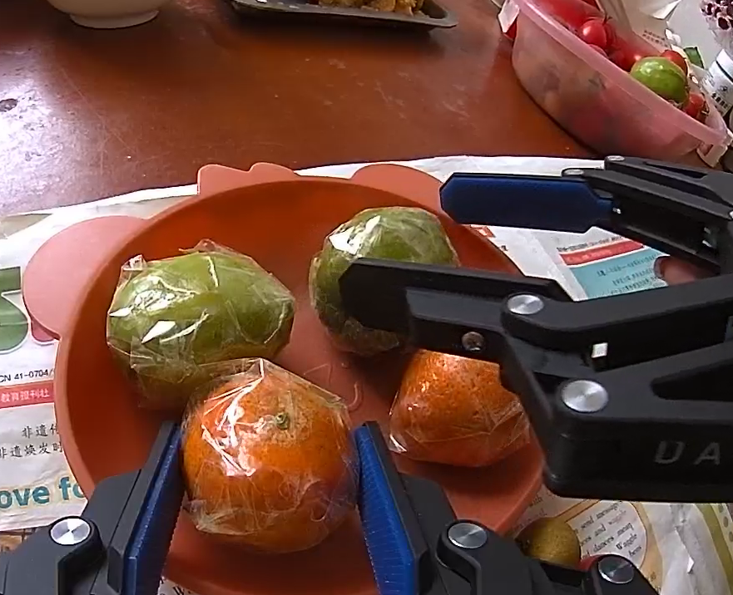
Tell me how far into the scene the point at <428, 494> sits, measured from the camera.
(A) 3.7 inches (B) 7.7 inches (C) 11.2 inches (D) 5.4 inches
(A)
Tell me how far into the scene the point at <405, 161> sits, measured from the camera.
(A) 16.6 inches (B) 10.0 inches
(B)
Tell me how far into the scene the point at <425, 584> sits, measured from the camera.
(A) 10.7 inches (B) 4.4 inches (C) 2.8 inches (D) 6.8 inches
(C)
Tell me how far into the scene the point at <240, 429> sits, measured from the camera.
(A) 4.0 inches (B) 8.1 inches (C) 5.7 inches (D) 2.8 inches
(A)
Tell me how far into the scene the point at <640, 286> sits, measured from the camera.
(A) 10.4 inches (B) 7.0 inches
(A)
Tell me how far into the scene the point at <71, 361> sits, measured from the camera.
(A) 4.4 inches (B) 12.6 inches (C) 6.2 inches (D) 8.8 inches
(A)
